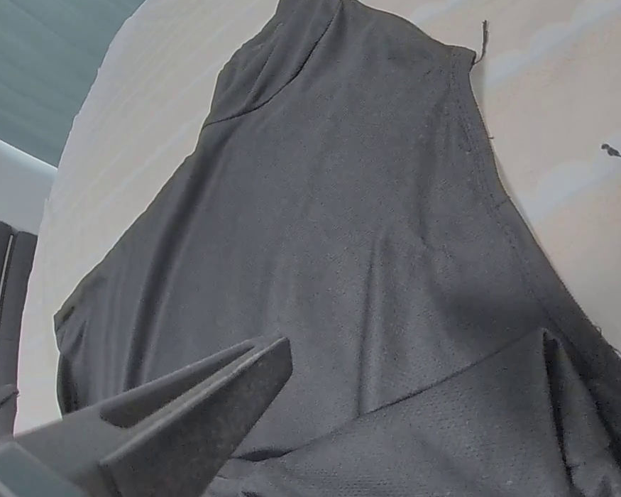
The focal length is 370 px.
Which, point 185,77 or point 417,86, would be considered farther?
point 185,77

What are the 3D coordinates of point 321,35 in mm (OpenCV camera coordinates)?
(0, -156, 251)

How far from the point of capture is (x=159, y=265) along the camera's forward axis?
13.01 inches

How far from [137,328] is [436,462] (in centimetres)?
27.6

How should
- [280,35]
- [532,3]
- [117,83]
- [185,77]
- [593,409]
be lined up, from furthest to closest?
[117,83]
[185,77]
[280,35]
[532,3]
[593,409]

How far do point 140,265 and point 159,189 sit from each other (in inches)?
3.36

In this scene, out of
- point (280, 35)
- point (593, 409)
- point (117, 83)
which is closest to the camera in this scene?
point (593, 409)

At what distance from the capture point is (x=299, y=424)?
19.4 cm

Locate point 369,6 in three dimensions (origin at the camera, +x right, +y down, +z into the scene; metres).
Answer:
(0.032, -0.170, 0.227)

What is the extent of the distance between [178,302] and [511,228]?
25.7 centimetres

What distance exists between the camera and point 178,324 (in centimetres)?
30.0

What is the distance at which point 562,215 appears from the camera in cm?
12.6

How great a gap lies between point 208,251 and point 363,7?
8.36 inches

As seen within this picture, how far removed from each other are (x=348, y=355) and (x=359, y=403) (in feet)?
0.076

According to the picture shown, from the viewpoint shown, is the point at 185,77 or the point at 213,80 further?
the point at 185,77

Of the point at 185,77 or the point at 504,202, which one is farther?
the point at 185,77

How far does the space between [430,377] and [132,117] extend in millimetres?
615

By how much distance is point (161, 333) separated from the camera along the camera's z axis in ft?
1.039

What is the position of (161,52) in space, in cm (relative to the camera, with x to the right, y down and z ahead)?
(-29.4, -33.0, 62.8)

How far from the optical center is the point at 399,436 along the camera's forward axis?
153mm

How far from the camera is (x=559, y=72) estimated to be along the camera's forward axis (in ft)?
0.441

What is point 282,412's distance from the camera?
0.671 feet

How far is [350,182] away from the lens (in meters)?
0.205
